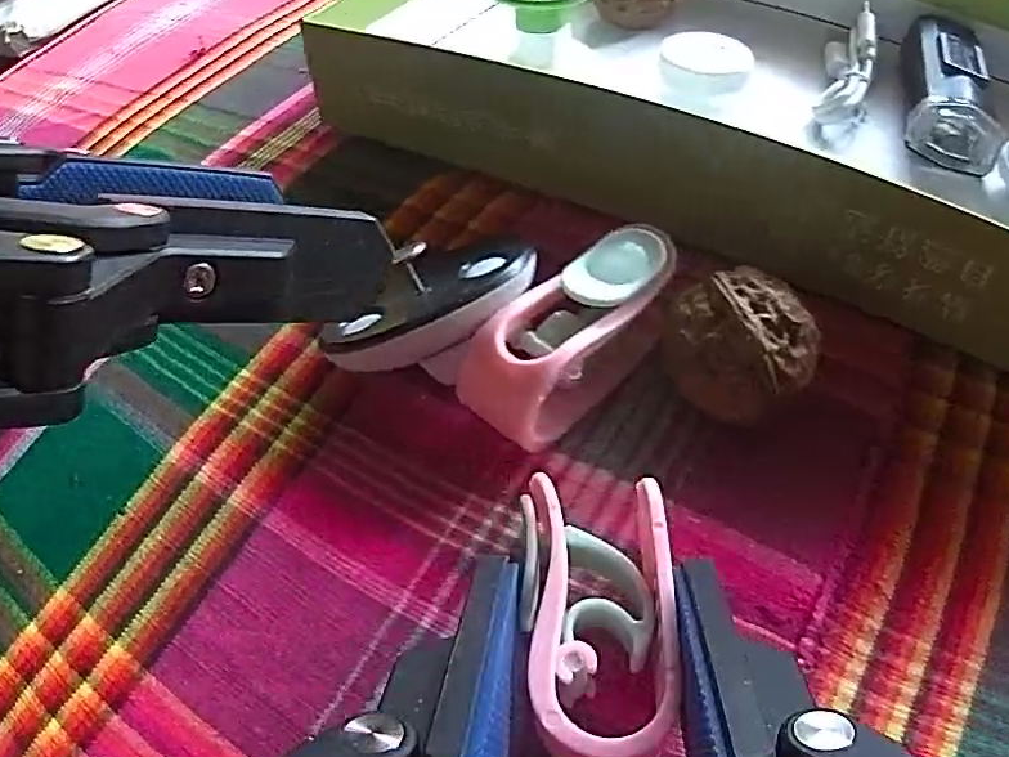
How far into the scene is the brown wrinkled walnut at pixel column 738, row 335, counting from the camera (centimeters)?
13.8 centimeters
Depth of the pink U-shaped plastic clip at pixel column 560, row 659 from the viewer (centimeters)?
10.7 centimeters
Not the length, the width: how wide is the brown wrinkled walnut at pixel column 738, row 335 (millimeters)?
27 millimeters
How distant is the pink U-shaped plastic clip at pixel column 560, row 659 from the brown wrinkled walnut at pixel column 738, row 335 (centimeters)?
6.4 centimeters
